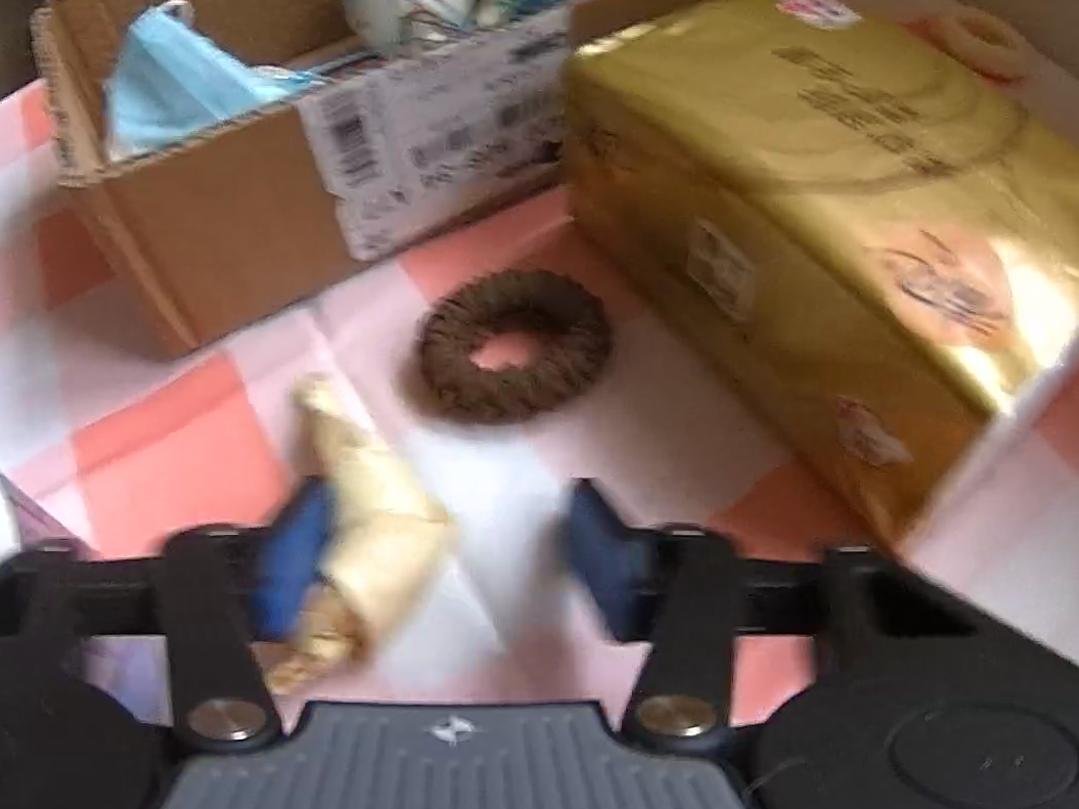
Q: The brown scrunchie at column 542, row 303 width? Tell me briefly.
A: 4.8 cm wide.
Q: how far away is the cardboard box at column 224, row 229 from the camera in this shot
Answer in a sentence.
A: Its depth is about 18.6 cm.
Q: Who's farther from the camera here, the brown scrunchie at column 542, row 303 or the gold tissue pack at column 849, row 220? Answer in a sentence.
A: The brown scrunchie is further.
